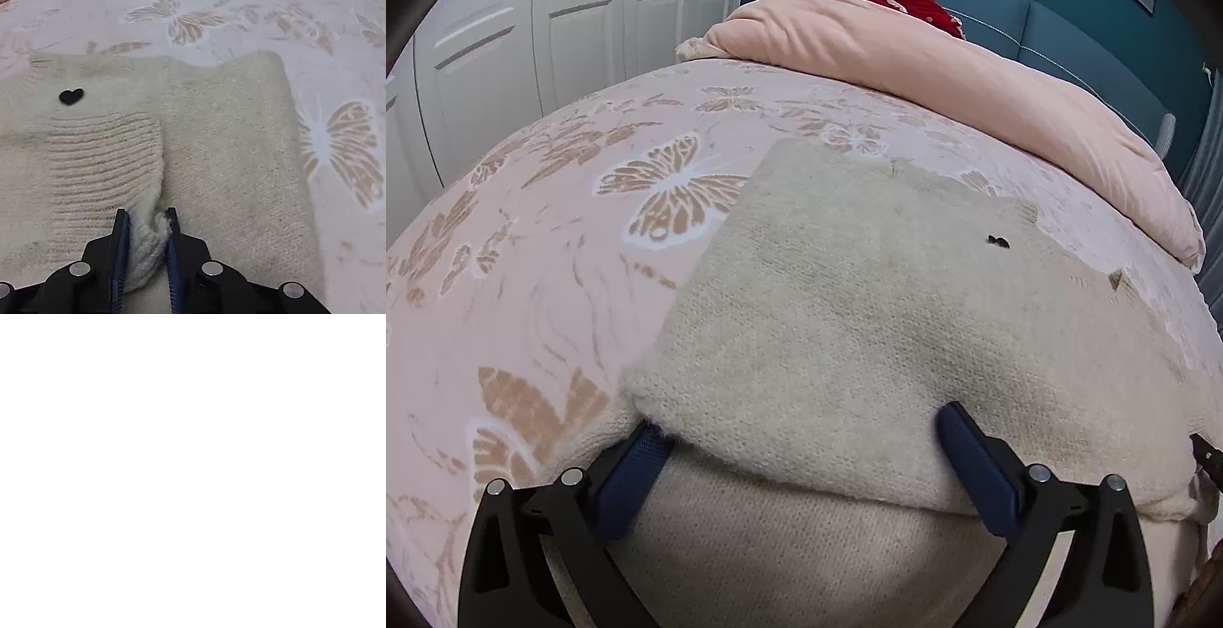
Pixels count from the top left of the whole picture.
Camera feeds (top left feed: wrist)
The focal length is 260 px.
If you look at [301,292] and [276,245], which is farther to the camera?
[276,245]

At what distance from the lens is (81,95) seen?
6.90 inches

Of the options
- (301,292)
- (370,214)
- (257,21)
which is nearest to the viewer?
(301,292)

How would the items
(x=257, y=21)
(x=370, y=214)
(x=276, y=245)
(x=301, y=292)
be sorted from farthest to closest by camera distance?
(x=257, y=21) > (x=370, y=214) > (x=276, y=245) > (x=301, y=292)

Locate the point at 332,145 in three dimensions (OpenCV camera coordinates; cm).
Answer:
(9.7, -0.7, 16.5)

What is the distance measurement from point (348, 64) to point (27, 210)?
0.965ft

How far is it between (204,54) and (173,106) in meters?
0.095

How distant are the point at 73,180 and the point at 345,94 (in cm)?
21.6

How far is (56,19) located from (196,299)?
363mm

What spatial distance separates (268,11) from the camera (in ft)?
0.929

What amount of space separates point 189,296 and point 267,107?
107mm

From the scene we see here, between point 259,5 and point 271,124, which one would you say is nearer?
point 271,124

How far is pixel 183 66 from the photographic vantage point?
0.578 feet

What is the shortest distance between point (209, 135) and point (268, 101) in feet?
0.133

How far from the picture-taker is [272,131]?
135 millimetres

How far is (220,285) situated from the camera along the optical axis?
7.1cm

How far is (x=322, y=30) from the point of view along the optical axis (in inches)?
10.39

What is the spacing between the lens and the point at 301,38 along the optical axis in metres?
0.246

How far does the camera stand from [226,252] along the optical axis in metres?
0.107

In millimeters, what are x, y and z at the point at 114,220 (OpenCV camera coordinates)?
(-35, 29, 113)

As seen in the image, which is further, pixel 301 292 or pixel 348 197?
pixel 348 197

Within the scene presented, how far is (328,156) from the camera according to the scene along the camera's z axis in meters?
0.160

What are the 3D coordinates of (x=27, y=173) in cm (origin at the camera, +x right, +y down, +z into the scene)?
(-9.1, 1.0, 12.7)
